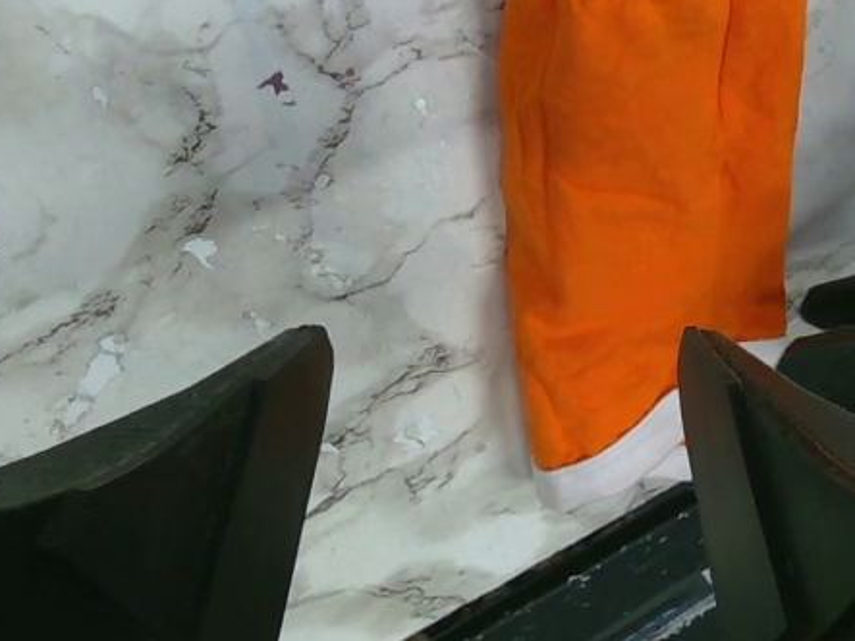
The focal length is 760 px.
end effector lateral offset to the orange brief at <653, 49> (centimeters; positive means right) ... 3.7
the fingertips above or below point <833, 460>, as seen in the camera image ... above
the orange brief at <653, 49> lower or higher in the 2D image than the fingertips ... higher
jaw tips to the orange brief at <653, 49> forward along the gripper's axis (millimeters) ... 84
